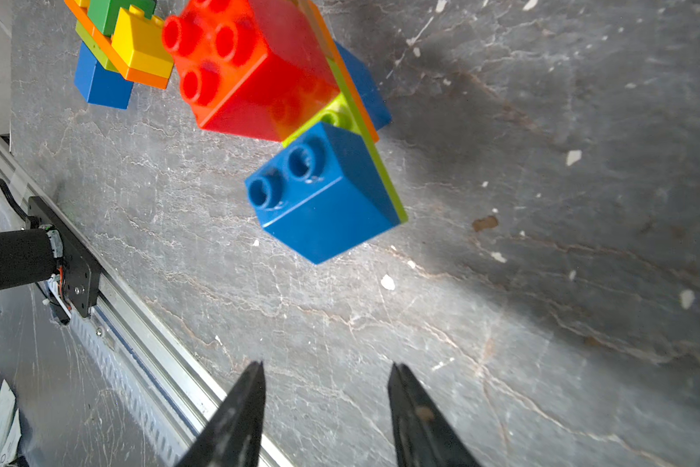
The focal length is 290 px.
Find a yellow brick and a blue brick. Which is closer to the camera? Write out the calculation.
Yellow brick: pixel (137, 36), depth ≈ 21.8 cm
Blue brick: pixel (321, 203), depth ≈ 8.2 cm
Comparison: 8.2 < 21.8
Answer: blue brick
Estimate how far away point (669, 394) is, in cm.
11.0
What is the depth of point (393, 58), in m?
0.153
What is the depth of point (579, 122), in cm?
11.7
